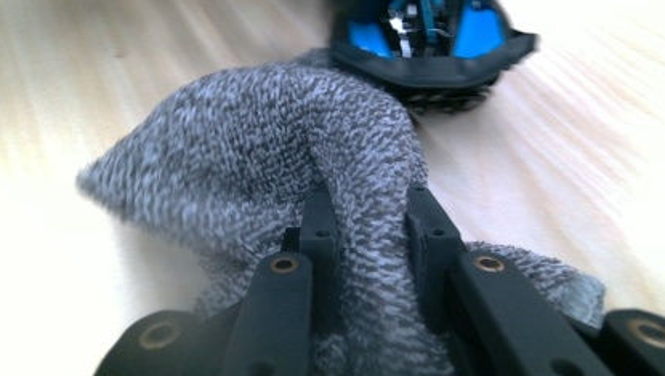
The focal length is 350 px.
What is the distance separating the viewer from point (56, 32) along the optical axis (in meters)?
0.171

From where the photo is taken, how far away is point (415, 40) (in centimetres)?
12.2

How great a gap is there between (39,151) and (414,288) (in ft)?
0.514

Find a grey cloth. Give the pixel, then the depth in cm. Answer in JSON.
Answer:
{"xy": [260, 172], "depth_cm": 9.5}

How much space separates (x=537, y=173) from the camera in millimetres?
126

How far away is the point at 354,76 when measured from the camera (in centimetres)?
10.3

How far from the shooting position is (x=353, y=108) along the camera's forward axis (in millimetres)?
92

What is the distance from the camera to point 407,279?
7.5cm

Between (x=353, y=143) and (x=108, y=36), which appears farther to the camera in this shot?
(x=108, y=36)

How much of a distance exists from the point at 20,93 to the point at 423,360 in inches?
7.69

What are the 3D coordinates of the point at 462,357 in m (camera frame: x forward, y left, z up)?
(0.063, -0.024, -0.031)

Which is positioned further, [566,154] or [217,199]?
[566,154]

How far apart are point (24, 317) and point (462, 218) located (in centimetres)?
15.0

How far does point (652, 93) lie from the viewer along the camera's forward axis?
13.9cm

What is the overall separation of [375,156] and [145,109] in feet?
0.367

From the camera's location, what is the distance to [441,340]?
2.76 inches

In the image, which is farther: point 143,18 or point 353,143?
point 143,18

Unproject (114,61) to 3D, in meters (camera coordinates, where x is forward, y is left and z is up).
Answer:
(0.161, 0.101, 0.059)
